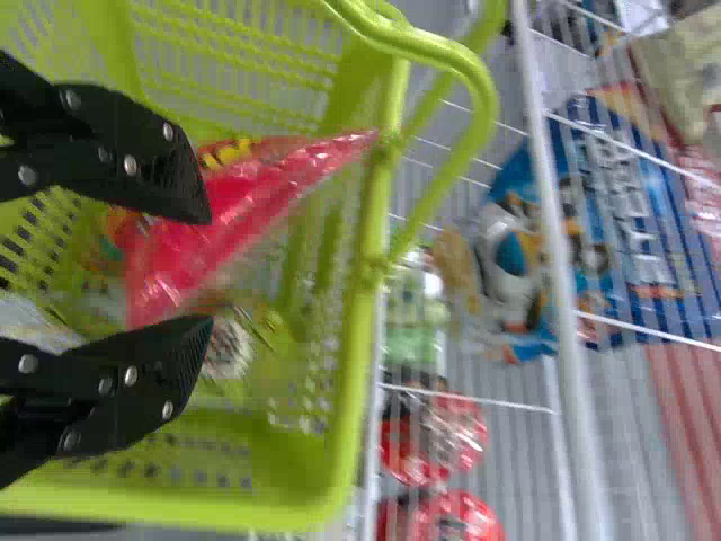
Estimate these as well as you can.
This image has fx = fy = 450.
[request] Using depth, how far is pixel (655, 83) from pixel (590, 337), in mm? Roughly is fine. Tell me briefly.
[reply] Somewhere around 243 millimetres.
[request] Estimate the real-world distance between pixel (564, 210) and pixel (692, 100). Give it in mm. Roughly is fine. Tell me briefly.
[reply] 135 millimetres
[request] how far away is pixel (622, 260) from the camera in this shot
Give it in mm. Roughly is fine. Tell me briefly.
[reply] Around 405 millimetres.
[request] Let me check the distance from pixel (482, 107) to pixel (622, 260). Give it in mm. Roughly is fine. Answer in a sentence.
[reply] They're about 297 millimetres apart.
